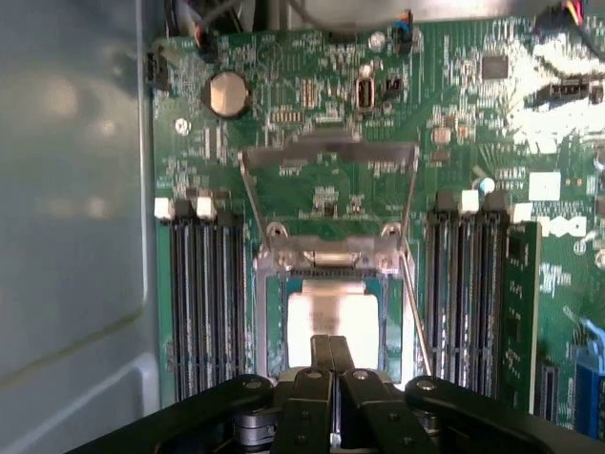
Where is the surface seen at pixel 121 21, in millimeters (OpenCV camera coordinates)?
(-82, -93, 169)

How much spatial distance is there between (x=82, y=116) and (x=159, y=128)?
48 mm

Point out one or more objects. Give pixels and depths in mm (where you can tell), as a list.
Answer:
- raised load plate (325, 148)
- motherboard socket (325, 258): 178 mm
- cpu (333, 313): 177 mm

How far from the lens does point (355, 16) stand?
188 millimetres

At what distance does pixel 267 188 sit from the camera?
186 mm

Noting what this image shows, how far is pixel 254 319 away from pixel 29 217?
107 mm

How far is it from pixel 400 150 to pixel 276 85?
0.221 ft

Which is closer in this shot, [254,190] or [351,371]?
[351,371]

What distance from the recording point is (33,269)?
122mm

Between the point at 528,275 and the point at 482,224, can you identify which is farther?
the point at 482,224

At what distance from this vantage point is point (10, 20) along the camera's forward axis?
0.373ft

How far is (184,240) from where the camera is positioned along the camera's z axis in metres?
0.188

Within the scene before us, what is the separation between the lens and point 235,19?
193mm

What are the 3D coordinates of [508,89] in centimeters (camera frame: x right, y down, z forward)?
(9.3, -6.2, 16.9)

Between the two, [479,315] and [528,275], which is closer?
[528,275]

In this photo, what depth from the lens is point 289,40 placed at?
0.180m

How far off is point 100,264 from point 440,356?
158mm

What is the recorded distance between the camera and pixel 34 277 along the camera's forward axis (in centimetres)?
12.3
